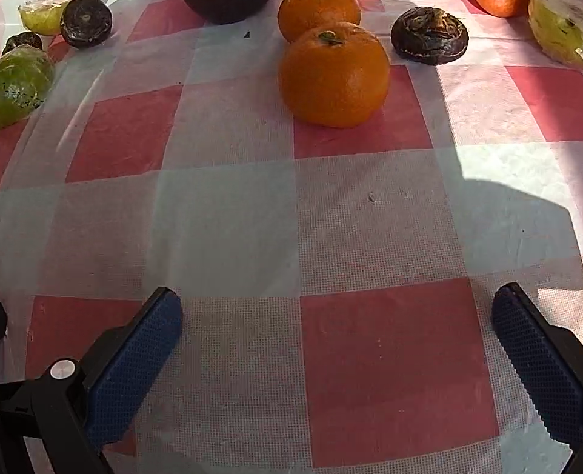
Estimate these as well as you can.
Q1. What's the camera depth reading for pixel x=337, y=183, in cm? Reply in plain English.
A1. 13.9 cm or so.

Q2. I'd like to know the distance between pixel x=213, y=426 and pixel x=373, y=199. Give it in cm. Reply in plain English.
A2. Looks like 9.6 cm.

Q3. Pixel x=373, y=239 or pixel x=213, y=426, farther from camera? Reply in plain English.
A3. I'd go with pixel x=373, y=239.

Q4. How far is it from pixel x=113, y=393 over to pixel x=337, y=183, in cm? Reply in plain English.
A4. Best guess: 10.4 cm.

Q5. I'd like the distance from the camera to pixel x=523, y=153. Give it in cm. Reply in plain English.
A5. That's 13.4 cm.

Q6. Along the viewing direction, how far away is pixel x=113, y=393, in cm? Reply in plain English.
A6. 7.5 cm, roughly.

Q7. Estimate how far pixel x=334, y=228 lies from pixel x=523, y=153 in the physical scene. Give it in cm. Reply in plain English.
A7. Somewhere around 8.9 cm.

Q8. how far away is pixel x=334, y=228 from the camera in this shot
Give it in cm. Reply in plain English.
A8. Somewhere near 13.1 cm.

